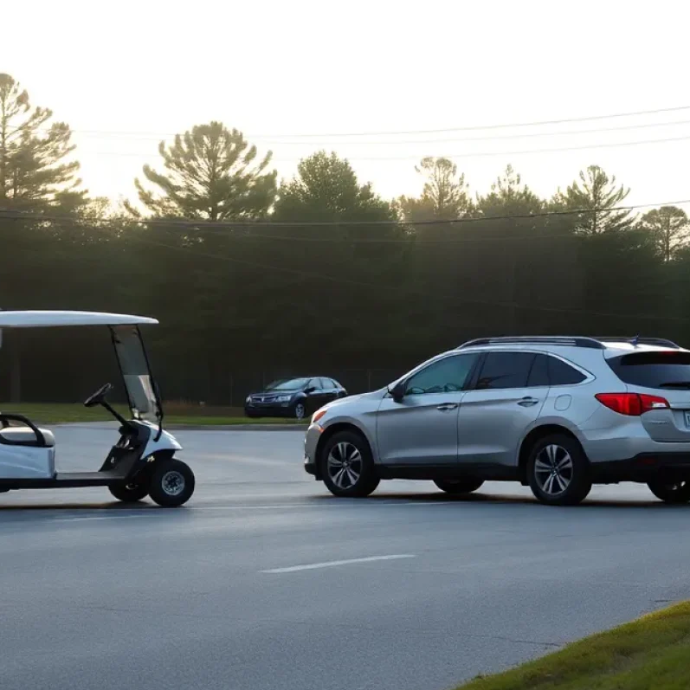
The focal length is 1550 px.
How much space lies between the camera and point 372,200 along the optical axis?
78.5 m

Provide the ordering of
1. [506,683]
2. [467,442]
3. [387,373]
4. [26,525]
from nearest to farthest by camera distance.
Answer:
[506,683] < [26,525] < [467,442] < [387,373]

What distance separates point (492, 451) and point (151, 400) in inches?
152

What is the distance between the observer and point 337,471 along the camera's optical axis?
18.6 meters

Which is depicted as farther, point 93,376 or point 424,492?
point 93,376

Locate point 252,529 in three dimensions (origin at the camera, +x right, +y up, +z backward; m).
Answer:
(-0.85, -1.69, -14.18)

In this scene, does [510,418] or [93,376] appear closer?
[510,418]

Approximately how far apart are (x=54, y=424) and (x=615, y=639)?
36953 millimetres

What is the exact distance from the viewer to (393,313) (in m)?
77.7

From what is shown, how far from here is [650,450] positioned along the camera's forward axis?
16439mm

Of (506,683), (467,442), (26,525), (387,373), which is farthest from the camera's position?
(387,373)

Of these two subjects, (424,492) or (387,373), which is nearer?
(424,492)

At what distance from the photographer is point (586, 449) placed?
1665 cm

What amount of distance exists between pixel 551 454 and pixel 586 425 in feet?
1.81

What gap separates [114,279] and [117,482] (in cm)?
6122

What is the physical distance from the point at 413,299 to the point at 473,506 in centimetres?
6234

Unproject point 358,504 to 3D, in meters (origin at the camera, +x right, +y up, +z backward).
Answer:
(0.15, -1.78, -17.28)

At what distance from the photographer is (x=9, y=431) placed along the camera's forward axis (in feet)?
54.4

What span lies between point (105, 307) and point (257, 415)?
25.3 meters

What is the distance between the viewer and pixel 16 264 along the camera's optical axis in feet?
245

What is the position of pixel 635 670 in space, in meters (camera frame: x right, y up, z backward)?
(1.21, -1.35, -6.43)

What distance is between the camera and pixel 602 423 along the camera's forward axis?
654 inches

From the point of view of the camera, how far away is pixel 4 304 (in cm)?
7480
